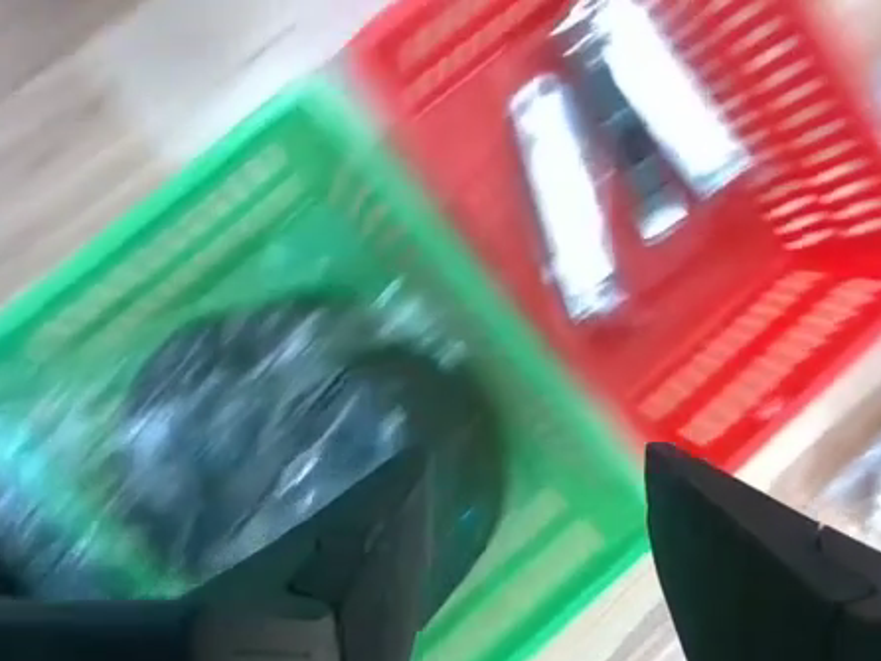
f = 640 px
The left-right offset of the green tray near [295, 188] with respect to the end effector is 3 in left.
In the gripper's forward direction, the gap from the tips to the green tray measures 4 in.
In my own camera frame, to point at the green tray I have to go up.
